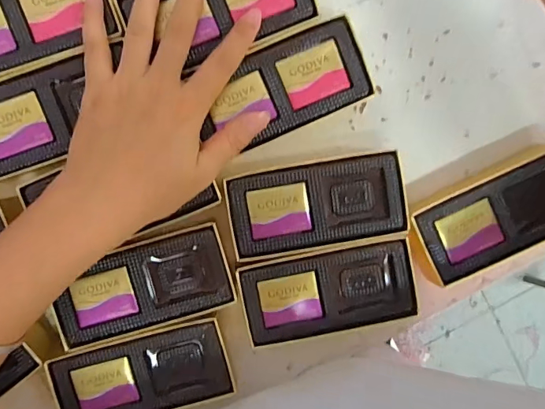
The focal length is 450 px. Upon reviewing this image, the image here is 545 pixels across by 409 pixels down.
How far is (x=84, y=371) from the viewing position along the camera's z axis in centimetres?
28.8

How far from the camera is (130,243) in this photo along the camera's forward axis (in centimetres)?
26.2

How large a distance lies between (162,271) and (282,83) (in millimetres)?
142

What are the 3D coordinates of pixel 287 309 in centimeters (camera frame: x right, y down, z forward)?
(1.0, 6.9, 29.6)

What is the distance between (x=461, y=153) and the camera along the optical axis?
32.9 centimetres

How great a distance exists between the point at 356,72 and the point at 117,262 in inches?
7.60

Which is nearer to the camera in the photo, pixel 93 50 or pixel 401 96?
pixel 93 50

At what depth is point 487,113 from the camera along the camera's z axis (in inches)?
12.88

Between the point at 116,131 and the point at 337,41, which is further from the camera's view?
the point at 337,41

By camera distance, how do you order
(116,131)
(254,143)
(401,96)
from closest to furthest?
(116,131) → (254,143) → (401,96)

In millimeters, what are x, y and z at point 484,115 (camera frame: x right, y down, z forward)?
(151, -64, 327)

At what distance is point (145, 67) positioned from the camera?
10.02 inches

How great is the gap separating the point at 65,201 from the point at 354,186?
0.578 feet

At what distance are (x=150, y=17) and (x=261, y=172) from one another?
0.370 feet

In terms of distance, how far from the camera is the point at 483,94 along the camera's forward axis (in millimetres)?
324

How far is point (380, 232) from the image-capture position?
0.299 metres

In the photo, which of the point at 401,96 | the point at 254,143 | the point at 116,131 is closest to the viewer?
the point at 116,131

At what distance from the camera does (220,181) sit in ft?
0.922

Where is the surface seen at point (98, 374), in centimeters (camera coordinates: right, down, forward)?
(-11.5, 11.2, 28.8)

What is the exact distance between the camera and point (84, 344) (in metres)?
0.285

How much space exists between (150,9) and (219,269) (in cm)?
16.2

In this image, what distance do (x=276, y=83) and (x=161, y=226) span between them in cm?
11.5
